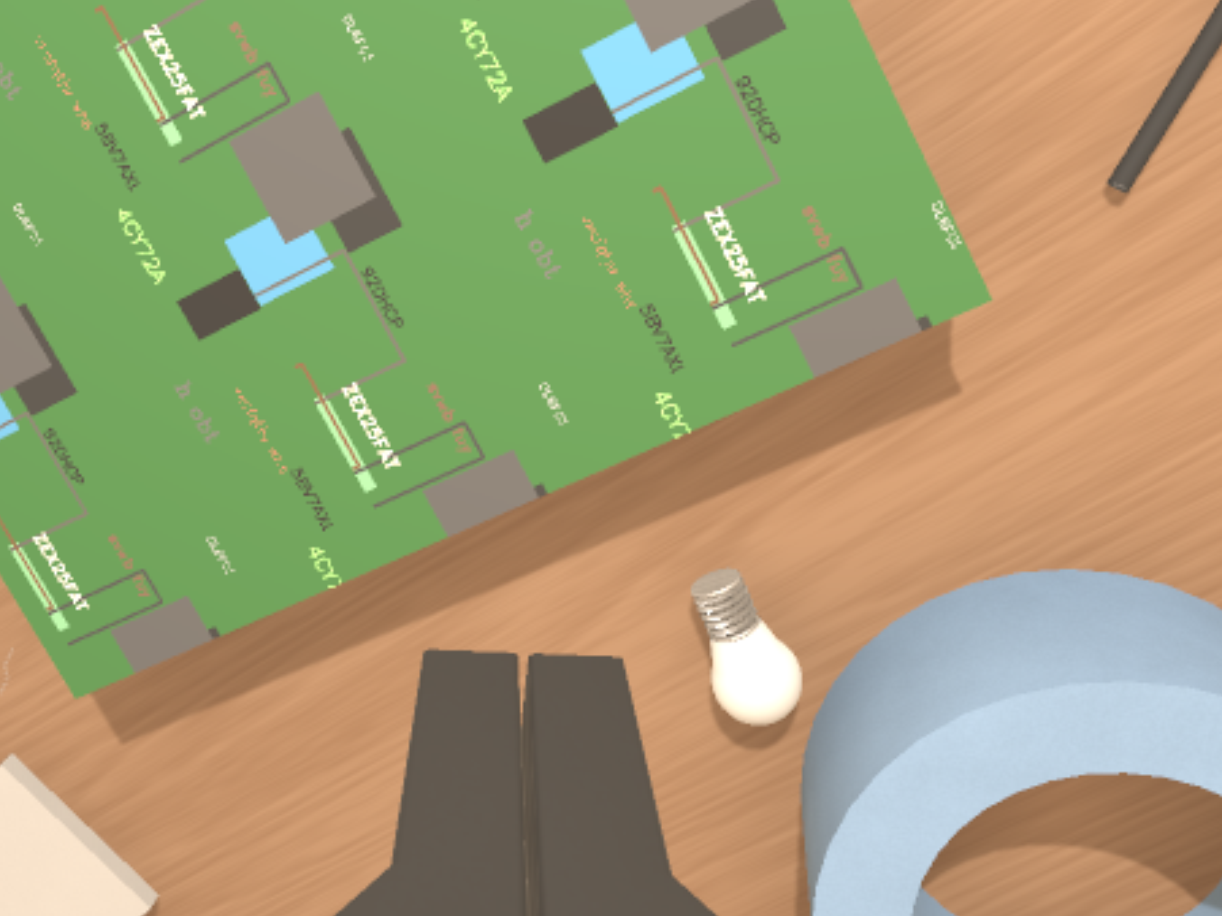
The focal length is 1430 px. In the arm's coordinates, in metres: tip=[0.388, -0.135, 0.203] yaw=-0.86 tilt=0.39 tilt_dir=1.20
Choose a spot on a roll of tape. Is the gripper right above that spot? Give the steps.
Roll of tape: at (1093, 705)
Where the gripper would land: (625, 312)
Error right in the picture: about 0.092 m
Error up in the picture: about -0.062 m
Picture right, in the arm's axes = (cos(yaw), sin(yaw)) = (cos(-0.86), sin(-0.86)) = (0.652, -0.758)
Picture up, in the arm's axes = (-sin(yaw), cos(yaw)) = (0.758, 0.652)
Move = error right * picture right + error up * picture up = 0.092 * (0.652, -0.758) + (-0.062) * (0.758, 0.652) = (0.013, -0.110) m
Target = tip + move = (0.388, -0.135) + (0.013, -0.110) = (0.401, -0.245) m
Length of the move = sqrt(0.013^2 + (-0.110)^2) = 0.111 m
Lined up (within 0.02 m)? 0.111 >= 0.02, so no
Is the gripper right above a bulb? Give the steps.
Bulb: at (746, 651)
Where the gripper would land: (625, 312)
Error right in the picture: about 0.031 m
Error up in the picture: about -0.077 m
Picture right, in the arm's axes = (cos(yaw), sin(yaw)) = (cos(-0.86), sin(-0.86)) = (0.652, -0.758)
Picture up, in the arm's axes = (-sin(yaw), cos(yaw)) = (0.758, 0.652)
Move = error right * picture right + error up * picture up = 0.031 * (0.652, -0.758) + (-0.077) * (0.758, 0.652) = (-0.038, -0.074) m
Target = tip + move = (0.388, -0.135) + (-0.038, -0.074) = (0.350, -0.209) m
Length of the move = sqrt((-0.038)^2 + (-0.074)^2) = 0.083 m
Lined up (within 0.02 m)? 0.083 >= 0.02, so no
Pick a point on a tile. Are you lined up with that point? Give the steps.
Tile: at (20, 876)
Where the gripper would land: (625, 312)
Error right in the picture: about -0.146 m
Error up in the picture: about -0.174 m
Picture right, in the arm's axes = (cos(yaw), sin(yaw)) = (cos(-0.86), sin(-0.86)) = (0.652, -0.758)
Picture up, in the arm's axes = (-sin(yaw), cos(yaw)) = (0.758, 0.652)
Move = error right * picture right + error up * picture up = -0.146 * (0.652, -0.758) + (-0.174) * (0.758, 0.652) = (-0.227, -0.003) m
Target = tip + move = (0.388, -0.135) + (-0.227, -0.003) = (0.161, -0.138) m
Length of the move = sqrt((-0.227)^2 + (-0.003)^2) = 0.227 m
Lined up (within 0.02 m)? 0.227 >= 0.02, so no
